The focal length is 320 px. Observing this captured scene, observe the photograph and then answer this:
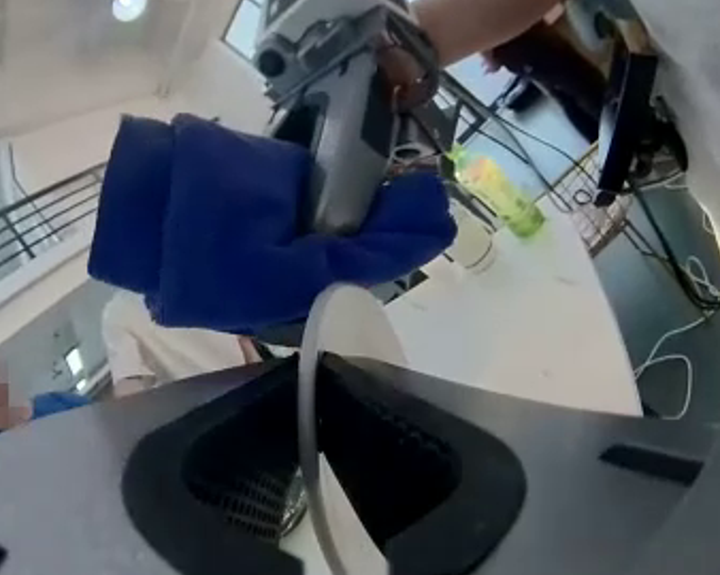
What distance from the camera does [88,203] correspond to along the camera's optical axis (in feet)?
9.771

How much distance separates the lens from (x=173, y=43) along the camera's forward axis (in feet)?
13.211

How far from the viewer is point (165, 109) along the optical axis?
4382 millimetres

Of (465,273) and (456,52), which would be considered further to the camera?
(465,273)

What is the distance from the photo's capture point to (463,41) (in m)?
0.203

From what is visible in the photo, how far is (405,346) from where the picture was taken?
730 mm

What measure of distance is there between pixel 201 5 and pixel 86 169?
3189 mm

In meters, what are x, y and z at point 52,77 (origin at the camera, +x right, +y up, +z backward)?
(-4.827, 3.031, -2.900)

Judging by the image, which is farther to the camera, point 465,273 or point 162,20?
point 162,20

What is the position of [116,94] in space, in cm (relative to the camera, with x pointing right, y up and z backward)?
(-404.1, 303.2, -371.9)

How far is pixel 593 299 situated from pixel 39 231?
4.404m

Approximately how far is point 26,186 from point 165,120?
2516 millimetres

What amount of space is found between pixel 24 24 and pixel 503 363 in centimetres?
609.0

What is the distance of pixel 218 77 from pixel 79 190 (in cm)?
316.4

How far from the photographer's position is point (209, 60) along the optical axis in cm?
425.7

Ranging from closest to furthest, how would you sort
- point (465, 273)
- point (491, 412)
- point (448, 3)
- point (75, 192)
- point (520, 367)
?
point (491, 412) < point (448, 3) < point (520, 367) < point (465, 273) < point (75, 192)

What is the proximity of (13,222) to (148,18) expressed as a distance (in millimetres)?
4512

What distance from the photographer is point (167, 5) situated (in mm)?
3530

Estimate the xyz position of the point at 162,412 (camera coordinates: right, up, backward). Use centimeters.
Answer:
(-5.3, -3.8, -8.2)

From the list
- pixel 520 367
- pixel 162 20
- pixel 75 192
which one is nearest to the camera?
pixel 520 367

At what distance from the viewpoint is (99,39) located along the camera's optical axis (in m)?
3.242

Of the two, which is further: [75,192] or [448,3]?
[75,192]

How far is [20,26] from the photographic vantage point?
6.265 ft
